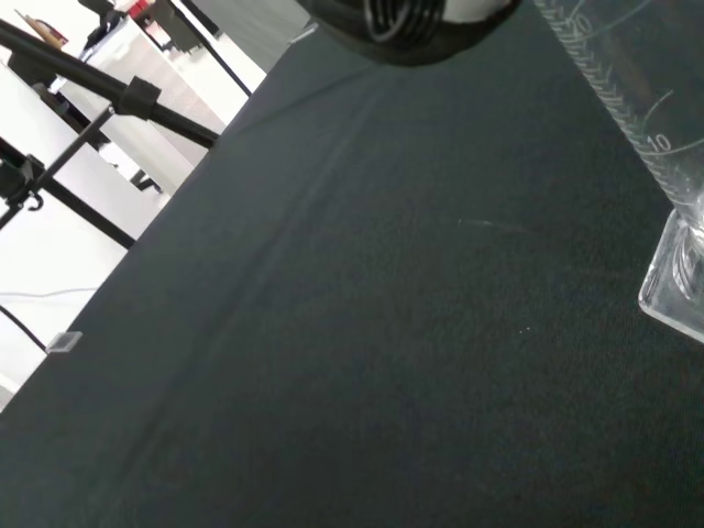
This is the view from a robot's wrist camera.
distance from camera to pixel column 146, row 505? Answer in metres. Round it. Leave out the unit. 0.31
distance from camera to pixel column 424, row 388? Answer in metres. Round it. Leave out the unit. 0.24
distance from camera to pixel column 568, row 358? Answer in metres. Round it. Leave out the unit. 0.21
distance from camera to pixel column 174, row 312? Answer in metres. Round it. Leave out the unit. 0.44
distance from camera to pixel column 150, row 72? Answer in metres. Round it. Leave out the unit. 2.61
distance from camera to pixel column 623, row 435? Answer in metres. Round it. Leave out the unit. 0.18
